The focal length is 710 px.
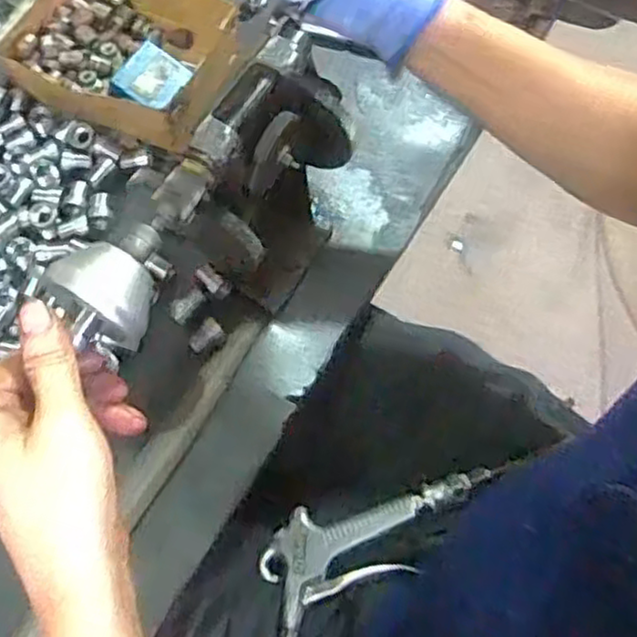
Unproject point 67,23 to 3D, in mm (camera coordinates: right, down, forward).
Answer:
(-215, -252, 558)

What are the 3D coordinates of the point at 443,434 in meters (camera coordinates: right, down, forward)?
(0.096, 0.088, 0.600)

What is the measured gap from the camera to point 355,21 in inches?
16.06

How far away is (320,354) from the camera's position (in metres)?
0.498

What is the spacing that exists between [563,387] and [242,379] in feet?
2.495

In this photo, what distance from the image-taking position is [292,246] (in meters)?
0.516

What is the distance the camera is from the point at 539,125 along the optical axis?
434 mm

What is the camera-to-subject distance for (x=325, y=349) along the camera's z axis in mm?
500

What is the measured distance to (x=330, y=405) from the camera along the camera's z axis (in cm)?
59.7

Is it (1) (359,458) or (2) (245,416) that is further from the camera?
(1) (359,458)

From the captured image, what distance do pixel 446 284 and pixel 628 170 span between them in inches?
30.81

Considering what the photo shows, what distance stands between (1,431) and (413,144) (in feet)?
1.312

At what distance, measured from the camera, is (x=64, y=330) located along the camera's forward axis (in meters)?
0.302

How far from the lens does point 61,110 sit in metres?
0.551

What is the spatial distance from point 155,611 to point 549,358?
33.85 inches

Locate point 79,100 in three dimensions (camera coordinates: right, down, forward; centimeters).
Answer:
(-18.9, -17.2, 52.4)

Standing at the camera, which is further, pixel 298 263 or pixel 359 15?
pixel 298 263

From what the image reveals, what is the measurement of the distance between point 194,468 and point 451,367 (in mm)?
228

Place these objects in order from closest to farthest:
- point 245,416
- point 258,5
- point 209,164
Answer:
1. point 209,164
2. point 245,416
3. point 258,5

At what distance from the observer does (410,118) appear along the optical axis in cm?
58.1

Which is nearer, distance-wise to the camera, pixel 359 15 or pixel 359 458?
pixel 359 15

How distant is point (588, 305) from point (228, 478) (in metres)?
0.842

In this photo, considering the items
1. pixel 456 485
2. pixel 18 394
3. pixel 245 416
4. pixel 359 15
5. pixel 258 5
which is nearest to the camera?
pixel 18 394
